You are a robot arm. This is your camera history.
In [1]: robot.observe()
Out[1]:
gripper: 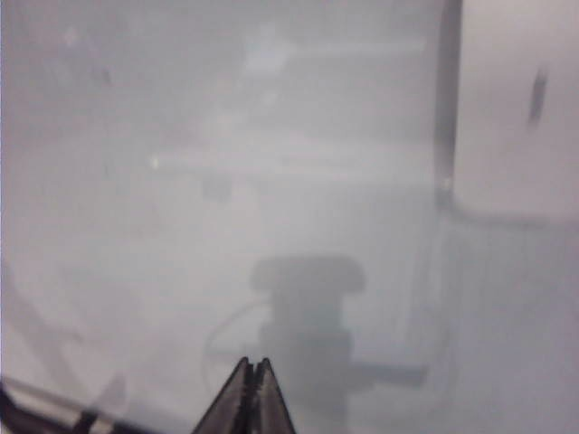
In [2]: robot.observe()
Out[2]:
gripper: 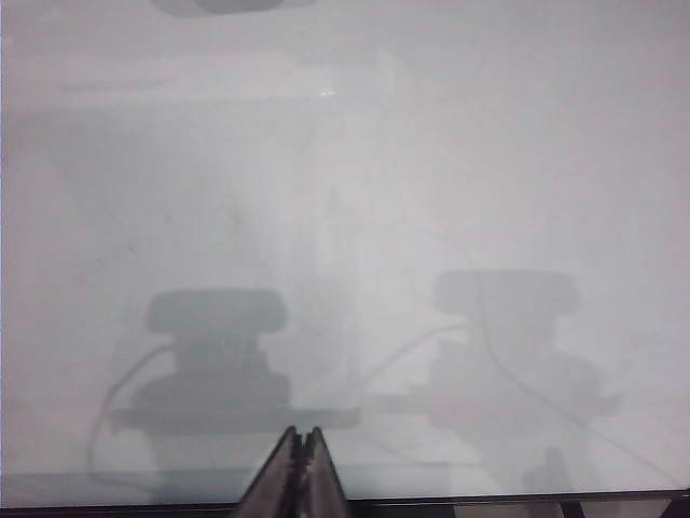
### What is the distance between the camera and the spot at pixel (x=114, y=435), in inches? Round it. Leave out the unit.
12

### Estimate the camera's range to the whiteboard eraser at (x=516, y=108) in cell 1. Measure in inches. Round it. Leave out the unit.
7

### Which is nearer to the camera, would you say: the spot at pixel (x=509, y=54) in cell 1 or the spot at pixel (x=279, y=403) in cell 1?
spot at pixel (x=279, y=403) in cell 1

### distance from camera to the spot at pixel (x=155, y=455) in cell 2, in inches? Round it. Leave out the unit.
12

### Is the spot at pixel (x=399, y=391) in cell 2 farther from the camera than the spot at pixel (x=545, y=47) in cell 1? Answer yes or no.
Yes

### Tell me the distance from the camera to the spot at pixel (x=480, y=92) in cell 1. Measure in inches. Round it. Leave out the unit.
7

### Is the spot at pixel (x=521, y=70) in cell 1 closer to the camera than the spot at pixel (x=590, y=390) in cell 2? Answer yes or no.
Yes

